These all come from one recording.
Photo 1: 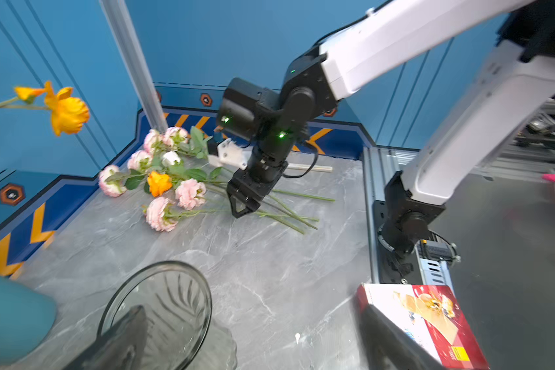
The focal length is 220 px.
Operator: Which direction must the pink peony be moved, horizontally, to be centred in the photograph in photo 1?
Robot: Right.
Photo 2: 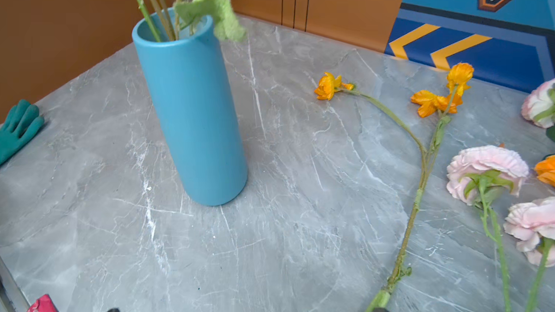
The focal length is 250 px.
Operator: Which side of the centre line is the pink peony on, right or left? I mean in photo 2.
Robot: Right.
